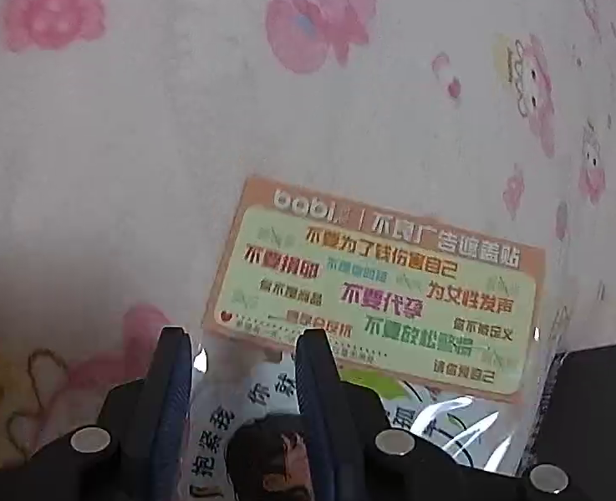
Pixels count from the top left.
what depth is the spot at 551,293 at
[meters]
Around 0.331 meters.
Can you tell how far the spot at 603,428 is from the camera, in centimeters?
That's 30.1 centimeters.
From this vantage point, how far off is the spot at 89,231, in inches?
About 5.1 inches.
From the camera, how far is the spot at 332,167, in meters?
0.190 meters from the camera.
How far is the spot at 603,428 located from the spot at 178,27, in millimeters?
Somewhere around 352 millimeters.
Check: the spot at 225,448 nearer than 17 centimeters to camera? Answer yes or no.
Yes.
